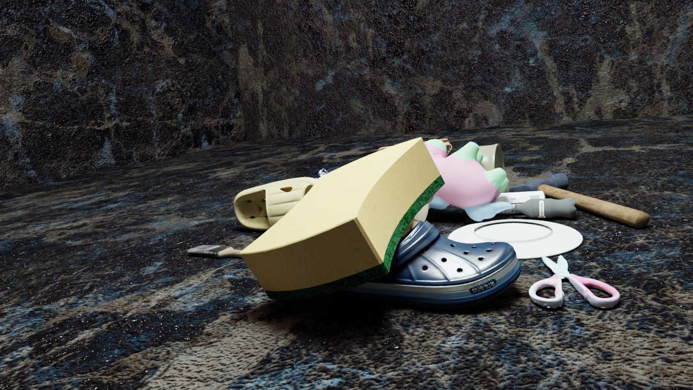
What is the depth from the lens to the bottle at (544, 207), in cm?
90.7
